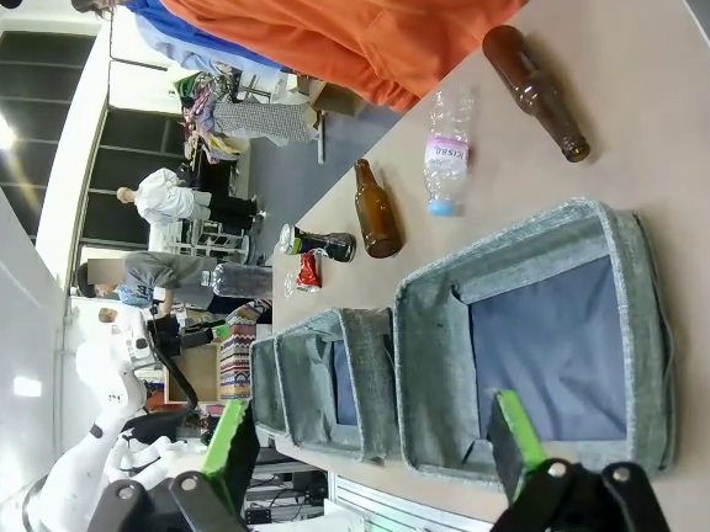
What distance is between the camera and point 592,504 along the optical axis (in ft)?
0.31

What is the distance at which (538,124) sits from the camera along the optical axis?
441 mm

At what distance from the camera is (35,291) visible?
12.707 ft

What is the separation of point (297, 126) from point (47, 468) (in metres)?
4.67

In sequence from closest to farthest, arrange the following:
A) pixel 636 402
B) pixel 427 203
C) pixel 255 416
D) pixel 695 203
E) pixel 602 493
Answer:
pixel 602 493 → pixel 636 402 → pixel 695 203 → pixel 427 203 → pixel 255 416

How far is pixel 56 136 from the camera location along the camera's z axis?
16.265 ft

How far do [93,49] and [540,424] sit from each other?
7177mm

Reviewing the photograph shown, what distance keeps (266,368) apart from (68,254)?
215.60 inches

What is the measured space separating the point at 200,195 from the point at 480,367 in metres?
4.91

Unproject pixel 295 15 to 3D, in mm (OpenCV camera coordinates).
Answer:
(-89, -368, 572)

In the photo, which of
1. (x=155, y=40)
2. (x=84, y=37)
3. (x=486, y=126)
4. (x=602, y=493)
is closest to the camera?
(x=602, y=493)

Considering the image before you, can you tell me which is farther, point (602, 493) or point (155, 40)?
point (155, 40)

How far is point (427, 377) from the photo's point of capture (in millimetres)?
508

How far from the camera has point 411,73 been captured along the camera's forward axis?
68.7 cm

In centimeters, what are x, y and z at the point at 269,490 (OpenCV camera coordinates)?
(-54.2, 140.0, 247.7)

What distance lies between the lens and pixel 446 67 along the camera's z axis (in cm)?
66.0

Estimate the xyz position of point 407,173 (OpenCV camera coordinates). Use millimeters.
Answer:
(82, -146, 678)

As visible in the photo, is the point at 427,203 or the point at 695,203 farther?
the point at 427,203

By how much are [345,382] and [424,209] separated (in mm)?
360

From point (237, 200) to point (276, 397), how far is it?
4.38 m

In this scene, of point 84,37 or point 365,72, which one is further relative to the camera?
point 84,37

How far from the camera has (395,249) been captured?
0.67m

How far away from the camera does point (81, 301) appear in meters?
5.30
